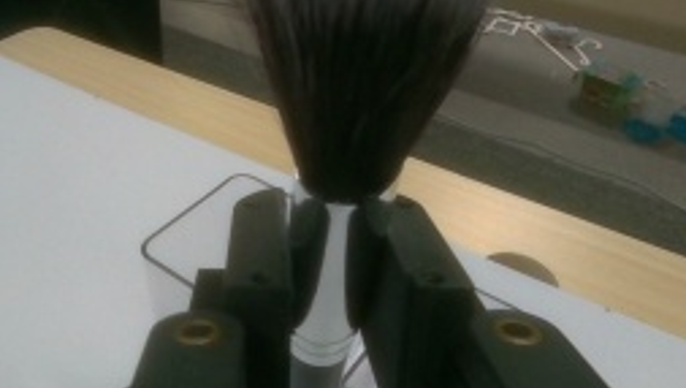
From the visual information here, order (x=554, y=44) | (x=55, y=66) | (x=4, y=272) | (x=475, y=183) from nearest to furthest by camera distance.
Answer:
(x=4, y=272) < (x=475, y=183) < (x=55, y=66) < (x=554, y=44)

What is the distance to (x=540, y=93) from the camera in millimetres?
1934

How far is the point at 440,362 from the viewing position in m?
0.08

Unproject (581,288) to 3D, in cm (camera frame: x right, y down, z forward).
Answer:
(14.5, 5.9, 38.3)

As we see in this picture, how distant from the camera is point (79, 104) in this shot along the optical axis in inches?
18.02

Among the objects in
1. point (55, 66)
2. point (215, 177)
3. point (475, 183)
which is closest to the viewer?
point (215, 177)

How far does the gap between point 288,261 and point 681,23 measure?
159.7 centimetres

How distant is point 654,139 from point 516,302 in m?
1.64

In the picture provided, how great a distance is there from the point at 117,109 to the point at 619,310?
0.38 metres

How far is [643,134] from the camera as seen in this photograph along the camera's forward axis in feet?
5.87

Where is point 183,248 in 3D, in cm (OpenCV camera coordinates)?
(-6.2, 2.1, 22.2)

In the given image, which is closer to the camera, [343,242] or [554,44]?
[343,242]

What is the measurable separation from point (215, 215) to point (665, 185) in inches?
64.01

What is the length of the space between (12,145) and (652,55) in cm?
211.8

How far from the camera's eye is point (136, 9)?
143.3cm

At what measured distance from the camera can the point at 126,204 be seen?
372mm

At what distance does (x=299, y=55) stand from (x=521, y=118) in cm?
182.8

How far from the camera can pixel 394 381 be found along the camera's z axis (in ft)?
0.26

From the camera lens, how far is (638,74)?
6.349 feet

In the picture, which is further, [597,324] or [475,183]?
[475,183]

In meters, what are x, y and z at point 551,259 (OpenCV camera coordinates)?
(0.133, 0.042, 0.400)

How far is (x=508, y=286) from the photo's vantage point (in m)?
0.35
